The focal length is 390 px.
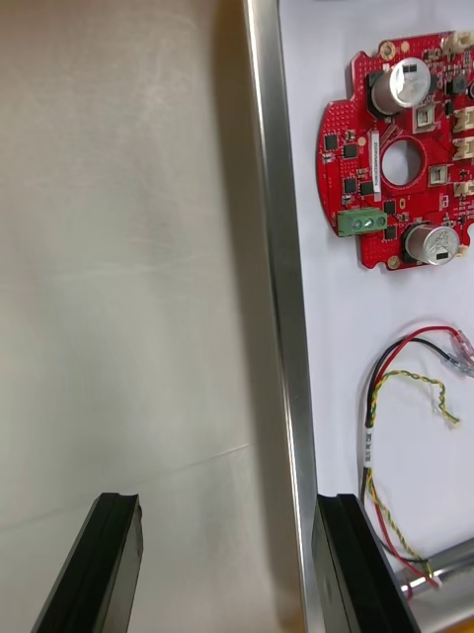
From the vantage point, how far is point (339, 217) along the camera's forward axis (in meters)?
0.167

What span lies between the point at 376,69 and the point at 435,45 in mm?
28

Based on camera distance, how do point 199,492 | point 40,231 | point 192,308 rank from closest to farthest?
point 40,231 → point 192,308 → point 199,492

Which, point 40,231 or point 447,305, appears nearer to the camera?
point 40,231

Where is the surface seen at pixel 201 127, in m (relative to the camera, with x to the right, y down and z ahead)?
(-0.010, -0.071, 0.145)

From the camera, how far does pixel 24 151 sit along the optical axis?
13.1 centimetres

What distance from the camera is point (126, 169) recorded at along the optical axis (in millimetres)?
142

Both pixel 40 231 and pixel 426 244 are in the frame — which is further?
pixel 426 244

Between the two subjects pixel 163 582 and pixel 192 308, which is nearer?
pixel 192 308

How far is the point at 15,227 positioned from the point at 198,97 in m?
0.081

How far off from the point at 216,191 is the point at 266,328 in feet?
0.203

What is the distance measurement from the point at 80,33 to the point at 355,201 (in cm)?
11.9

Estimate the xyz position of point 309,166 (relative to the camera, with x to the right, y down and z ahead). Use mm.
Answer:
(33, -62, 161)

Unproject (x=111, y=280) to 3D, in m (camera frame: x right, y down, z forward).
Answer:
(-0.045, -0.014, 0.149)

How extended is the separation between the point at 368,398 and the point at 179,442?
9.8cm

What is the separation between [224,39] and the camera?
140 millimetres

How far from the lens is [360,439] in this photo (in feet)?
0.671

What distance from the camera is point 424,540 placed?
0.787 feet

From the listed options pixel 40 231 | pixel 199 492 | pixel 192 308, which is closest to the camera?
pixel 40 231

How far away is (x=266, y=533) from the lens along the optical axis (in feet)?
0.662

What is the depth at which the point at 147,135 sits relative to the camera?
0.141m

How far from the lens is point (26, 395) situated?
0.149 meters

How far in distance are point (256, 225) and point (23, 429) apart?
0.123 m
